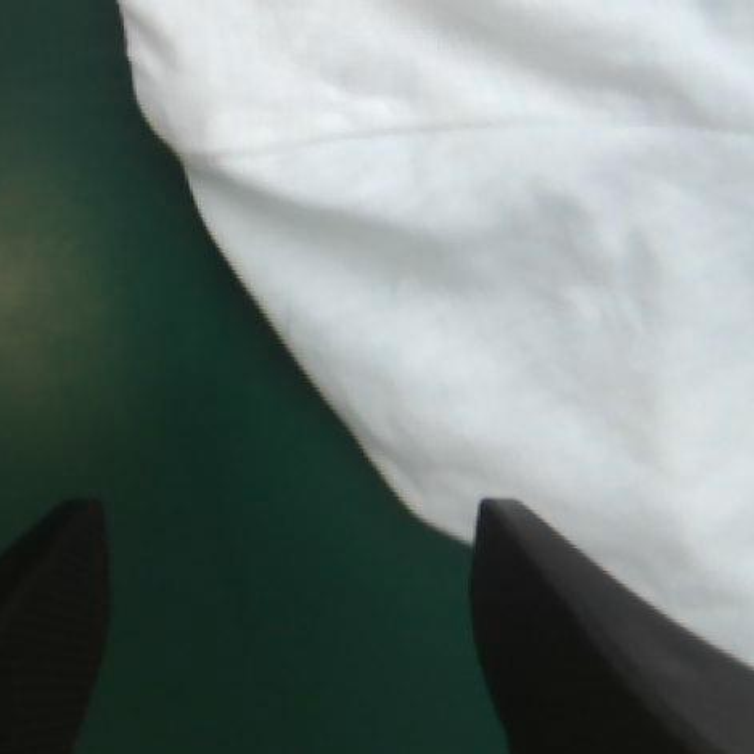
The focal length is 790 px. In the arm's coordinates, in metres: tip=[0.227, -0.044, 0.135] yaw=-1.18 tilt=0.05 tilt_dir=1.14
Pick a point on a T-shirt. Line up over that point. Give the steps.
T-shirt: at (520, 241)
Spot straight below the gripper: (301, 398)
Offset right in the picture ≈ 0.045 m
Offset up in the picture ≈ 0.036 m
Picture right, in the arm's axes = (cos(yaw), sin(yaw)) = (cos(-1.18), sin(-1.18)) = (0.381, -0.925)
Picture up, in the arm's axes = (-sin(yaw), cos(yaw)) = (0.925, 0.381)
Move = offset right × picture right + offset up × picture up = 0.045 × (0.381, -0.925) + 0.036 × (0.925, 0.381) = (0.050, -0.028) m
Goal = tip + move = (0.227, -0.044) + (0.050, -0.028) = (0.277, -0.072) m
Distance to move = √(0.050² + (-0.028)²) = 0.057 m
Lined up already (within 0.02 m)? 0.057 ≥ 0.02, so no
